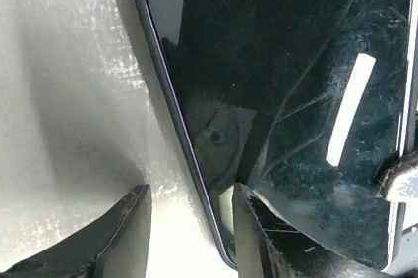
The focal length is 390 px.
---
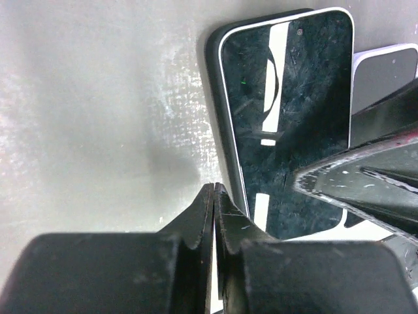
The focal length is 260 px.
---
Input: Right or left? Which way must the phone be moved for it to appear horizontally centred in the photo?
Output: left
